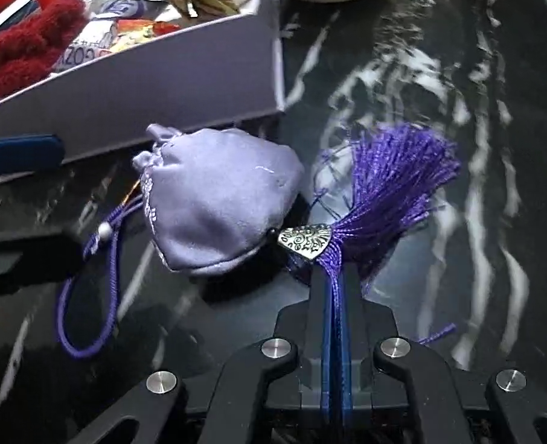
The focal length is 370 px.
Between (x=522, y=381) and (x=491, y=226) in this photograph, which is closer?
(x=522, y=381)

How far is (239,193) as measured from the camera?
0.416 feet

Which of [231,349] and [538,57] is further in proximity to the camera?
[538,57]

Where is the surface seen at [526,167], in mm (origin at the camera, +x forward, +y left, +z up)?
(136, -111, 22)

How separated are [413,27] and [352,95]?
0.276 feet

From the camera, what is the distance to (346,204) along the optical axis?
0.149 metres

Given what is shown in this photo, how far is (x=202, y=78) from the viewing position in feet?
0.555

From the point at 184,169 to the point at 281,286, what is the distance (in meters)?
0.055

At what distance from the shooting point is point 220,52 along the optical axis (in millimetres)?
158

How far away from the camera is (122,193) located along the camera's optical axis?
0.184m

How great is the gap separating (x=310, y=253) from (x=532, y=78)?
16.8 cm

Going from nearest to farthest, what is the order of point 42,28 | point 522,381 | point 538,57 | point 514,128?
point 522,381 → point 514,128 → point 538,57 → point 42,28

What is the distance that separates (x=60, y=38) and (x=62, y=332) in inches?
7.94

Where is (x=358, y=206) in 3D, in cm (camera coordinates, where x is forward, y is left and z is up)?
(12.8, -3.0, 0.5)

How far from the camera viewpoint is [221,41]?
153 millimetres

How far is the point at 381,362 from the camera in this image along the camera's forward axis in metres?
0.076

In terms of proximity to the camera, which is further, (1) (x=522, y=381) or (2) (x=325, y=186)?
(2) (x=325, y=186)

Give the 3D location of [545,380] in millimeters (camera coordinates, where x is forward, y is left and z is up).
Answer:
(92, -87, -58)

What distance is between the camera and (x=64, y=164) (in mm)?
213

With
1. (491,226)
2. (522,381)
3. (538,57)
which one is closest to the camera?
(522,381)

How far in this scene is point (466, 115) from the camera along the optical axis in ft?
0.521

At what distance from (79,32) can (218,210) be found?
21.1cm
